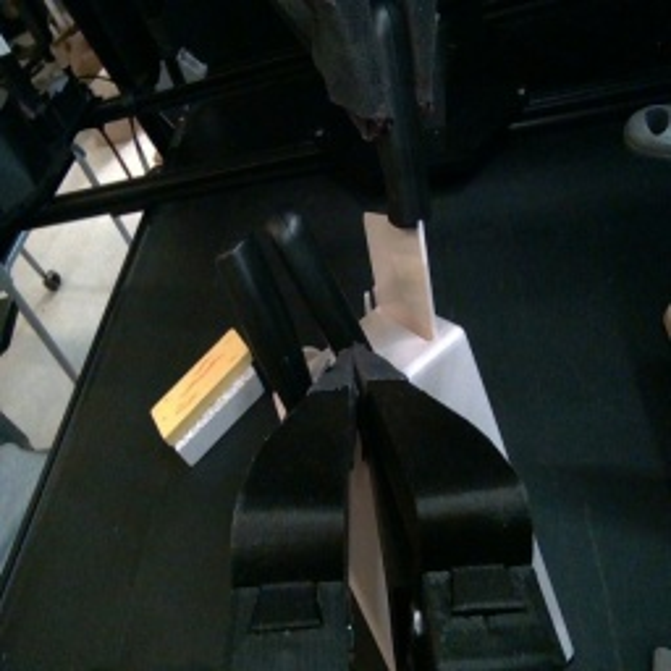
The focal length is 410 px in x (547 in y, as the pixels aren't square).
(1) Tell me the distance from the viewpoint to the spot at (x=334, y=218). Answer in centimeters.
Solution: About 38.3 centimeters.
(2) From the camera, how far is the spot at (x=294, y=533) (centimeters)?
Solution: About 7.0 centimeters.
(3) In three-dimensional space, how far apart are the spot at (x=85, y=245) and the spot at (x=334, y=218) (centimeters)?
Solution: About 165.5 centimeters.
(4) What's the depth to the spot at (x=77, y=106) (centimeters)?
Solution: About 55.4 centimeters.
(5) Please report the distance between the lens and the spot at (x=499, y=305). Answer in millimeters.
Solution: About 294 millimeters.
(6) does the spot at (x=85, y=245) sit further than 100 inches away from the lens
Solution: No.
